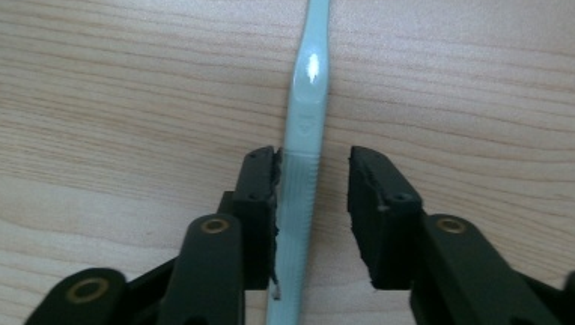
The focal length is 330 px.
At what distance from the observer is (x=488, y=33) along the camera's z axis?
0.348 feet

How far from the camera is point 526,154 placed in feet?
0.377

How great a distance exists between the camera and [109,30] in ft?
0.351

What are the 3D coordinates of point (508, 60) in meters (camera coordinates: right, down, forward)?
(0.074, -0.034, 0.108)

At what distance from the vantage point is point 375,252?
0.247 feet

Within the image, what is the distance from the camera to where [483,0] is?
0.104m

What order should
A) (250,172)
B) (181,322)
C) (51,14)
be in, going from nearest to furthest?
1. (181,322)
2. (250,172)
3. (51,14)

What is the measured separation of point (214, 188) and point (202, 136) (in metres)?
0.020

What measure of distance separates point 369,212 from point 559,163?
0.284 ft

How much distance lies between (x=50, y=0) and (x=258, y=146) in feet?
0.272

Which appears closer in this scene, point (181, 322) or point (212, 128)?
point (181, 322)

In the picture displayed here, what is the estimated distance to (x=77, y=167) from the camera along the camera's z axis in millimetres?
118

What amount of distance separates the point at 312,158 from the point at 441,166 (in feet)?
0.157

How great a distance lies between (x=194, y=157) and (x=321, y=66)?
0.054m

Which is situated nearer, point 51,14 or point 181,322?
point 181,322

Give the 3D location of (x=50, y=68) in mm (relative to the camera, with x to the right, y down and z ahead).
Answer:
(-81, -32, 110)

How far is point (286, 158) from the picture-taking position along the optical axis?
10.8 centimetres

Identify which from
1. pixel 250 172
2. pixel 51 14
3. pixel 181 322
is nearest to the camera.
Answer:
pixel 181 322

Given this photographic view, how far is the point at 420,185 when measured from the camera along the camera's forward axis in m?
0.118

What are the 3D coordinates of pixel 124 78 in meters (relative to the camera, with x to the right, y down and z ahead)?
(-0.056, -0.028, 0.111)

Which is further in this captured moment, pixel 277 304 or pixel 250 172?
pixel 277 304

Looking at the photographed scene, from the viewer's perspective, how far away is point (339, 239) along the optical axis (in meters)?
0.123

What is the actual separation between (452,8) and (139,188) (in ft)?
0.406
